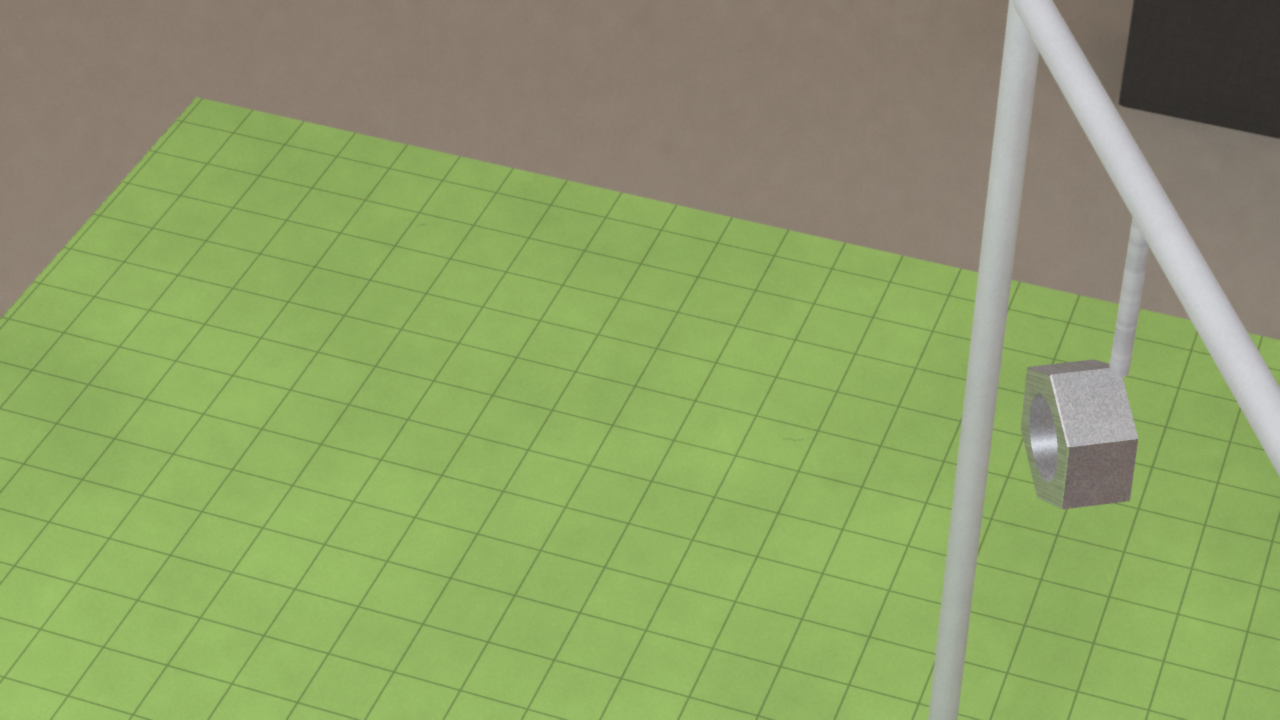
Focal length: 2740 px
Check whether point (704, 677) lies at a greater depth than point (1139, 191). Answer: yes
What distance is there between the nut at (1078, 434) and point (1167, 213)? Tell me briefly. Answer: The 3D distance between the nut at (1078, 434) and point (1167, 213) comes to 4.9 cm.
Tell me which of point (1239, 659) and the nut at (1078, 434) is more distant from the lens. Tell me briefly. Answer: Of point (1239, 659) and the nut at (1078, 434), the one with the larger depth is point (1239, 659).
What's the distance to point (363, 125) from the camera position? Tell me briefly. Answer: The estimated depth of point (363, 125) from the camera is 237.2 cm.
